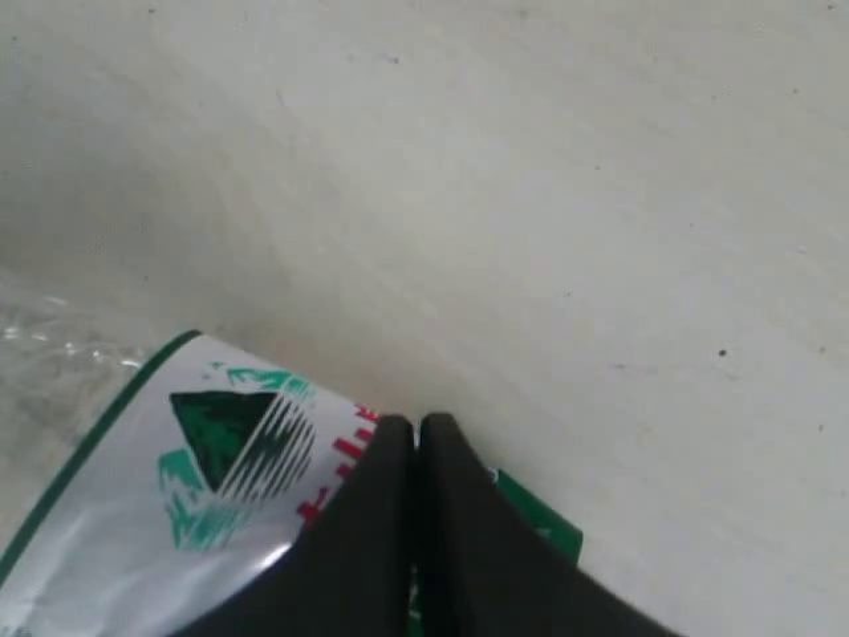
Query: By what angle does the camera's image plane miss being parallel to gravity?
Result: About 84°
